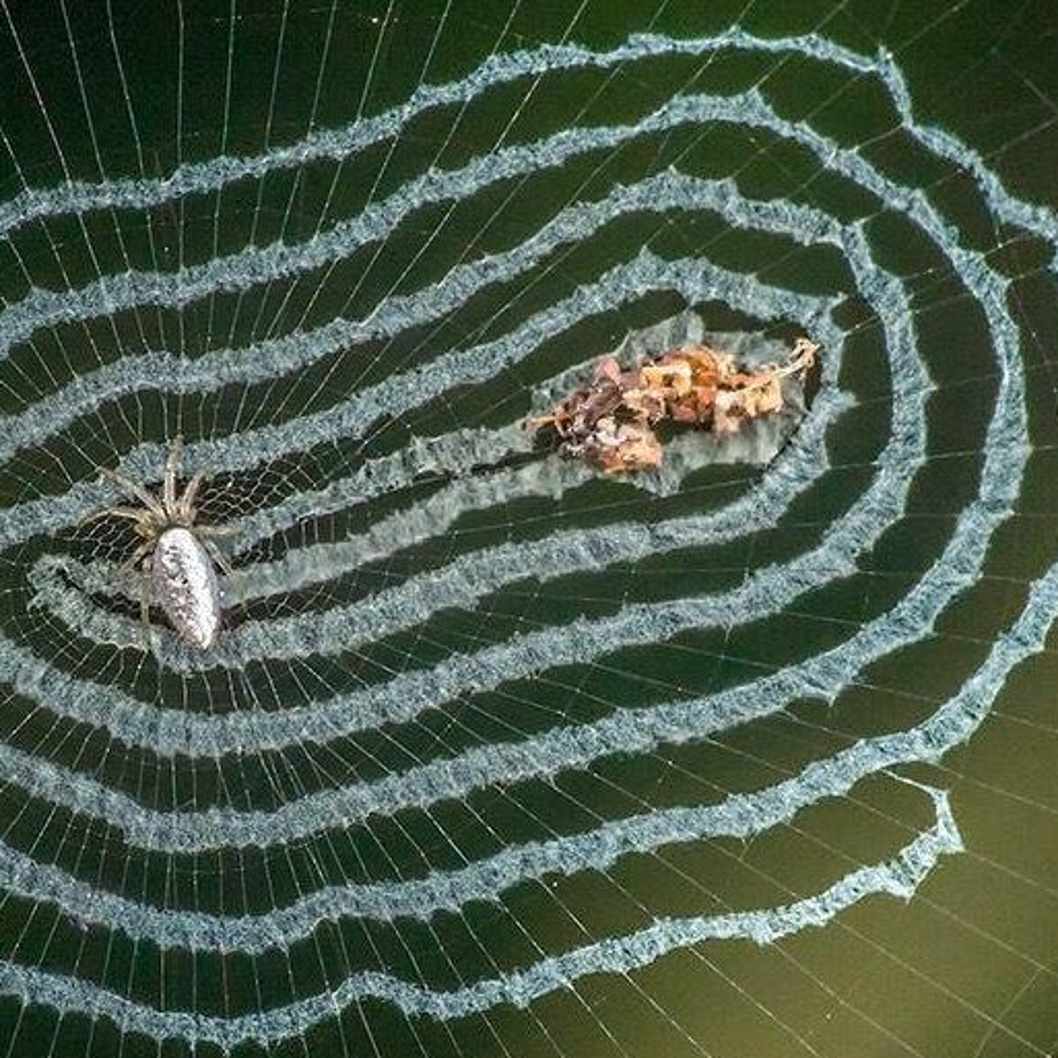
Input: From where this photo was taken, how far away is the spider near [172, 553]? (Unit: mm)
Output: around 79 millimeters
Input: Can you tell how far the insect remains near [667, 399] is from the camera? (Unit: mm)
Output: around 78 millimeters
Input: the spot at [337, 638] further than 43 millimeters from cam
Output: yes
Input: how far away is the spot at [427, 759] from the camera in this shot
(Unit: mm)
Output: around 83 millimeters
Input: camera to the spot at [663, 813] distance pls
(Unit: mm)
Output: around 82 millimeters
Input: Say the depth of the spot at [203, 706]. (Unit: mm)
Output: around 84 millimeters
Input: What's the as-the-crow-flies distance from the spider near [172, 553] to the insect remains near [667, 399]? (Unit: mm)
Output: around 24 millimeters
